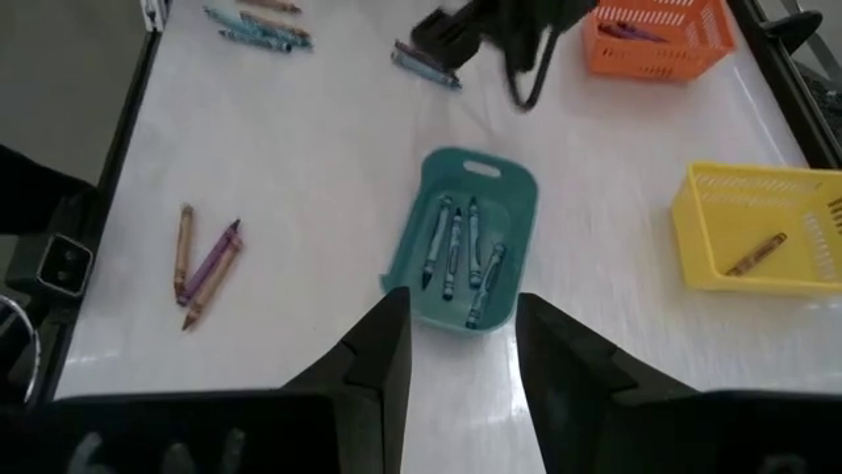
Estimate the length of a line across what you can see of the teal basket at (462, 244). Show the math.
Actual size: about 15.7 cm
Edge pixels: (439, 324), (487, 154)
Apparent size = sqrt((487 - 439)^2 + (324 - 154)^2) = 177 px
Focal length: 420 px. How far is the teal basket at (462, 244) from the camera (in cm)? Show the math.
Distance from the camera = focal length * actual size / apparent size = 420 * 15.7 / 177 = 37.3 cm
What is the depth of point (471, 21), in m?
0.34
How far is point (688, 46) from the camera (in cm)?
45.6
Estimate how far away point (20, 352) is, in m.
0.34
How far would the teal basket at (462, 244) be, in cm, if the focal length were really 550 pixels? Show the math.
Distance from the camera = focal length * actual size / apparent size = 550 * 15.7 / 177 = 48.8 cm
